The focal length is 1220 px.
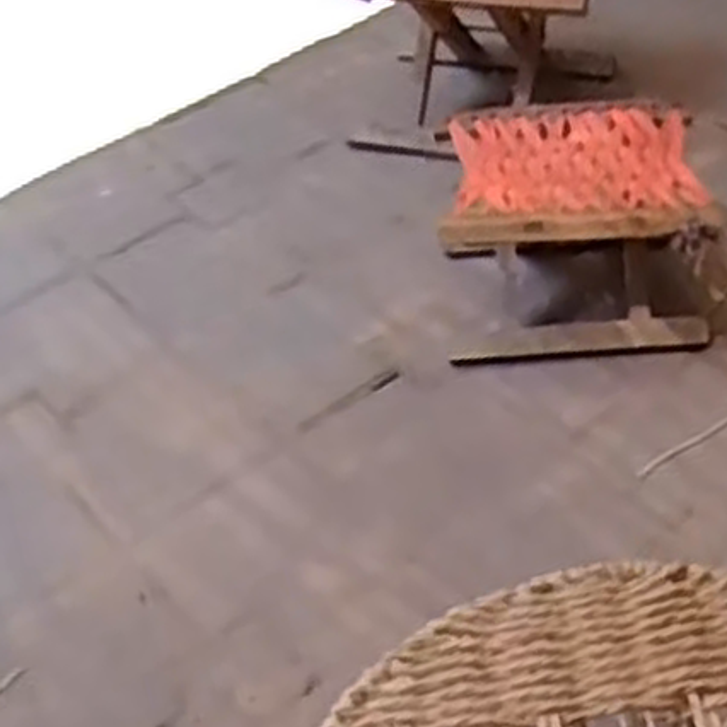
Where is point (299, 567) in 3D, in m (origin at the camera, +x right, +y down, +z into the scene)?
(-0.062, 0.197, 1.175)

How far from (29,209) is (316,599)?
808 mm

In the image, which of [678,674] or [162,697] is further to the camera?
[162,697]

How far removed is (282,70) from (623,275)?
0.749m

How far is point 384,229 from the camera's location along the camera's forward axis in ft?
5.175

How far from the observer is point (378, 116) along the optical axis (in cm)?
169.9

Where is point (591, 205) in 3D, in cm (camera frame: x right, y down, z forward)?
(23.4, -16.1, 126.2)

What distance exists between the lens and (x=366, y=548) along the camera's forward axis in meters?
1.187

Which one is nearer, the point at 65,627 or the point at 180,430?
the point at 65,627

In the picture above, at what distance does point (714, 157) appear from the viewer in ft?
5.524

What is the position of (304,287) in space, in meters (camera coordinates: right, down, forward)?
(-0.070, -0.090, 1.518)

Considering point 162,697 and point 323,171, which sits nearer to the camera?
point 162,697

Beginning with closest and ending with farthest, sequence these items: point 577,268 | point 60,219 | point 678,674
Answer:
point 678,674 → point 577,268 → point 60,219

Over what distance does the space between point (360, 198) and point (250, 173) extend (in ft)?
0.540

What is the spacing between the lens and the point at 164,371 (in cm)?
142.1

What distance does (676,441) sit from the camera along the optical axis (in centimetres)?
124.8

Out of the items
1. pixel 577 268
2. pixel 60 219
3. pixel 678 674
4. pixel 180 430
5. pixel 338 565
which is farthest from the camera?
pixel 60 219

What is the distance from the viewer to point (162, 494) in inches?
49.96

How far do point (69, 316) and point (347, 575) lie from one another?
540 mm

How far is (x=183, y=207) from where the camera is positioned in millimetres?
1645

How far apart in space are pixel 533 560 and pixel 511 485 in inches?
3.59

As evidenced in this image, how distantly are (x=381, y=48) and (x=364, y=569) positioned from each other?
1044mm

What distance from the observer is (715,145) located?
1686mm
